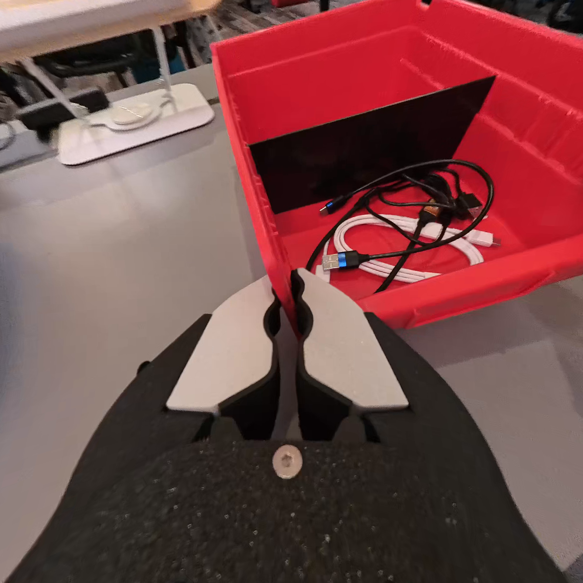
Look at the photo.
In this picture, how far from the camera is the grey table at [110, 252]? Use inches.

About 9.8 inches

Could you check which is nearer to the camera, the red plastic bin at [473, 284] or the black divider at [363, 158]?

The red plastic bin

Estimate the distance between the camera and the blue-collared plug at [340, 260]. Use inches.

About 7.6 inches

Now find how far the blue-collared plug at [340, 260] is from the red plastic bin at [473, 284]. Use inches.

About 3.5 inches

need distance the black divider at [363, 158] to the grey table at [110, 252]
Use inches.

About 10.2 inches

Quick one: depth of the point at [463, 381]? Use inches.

About 6.3 inches

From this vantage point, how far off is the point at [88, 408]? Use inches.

About 6.8 inches

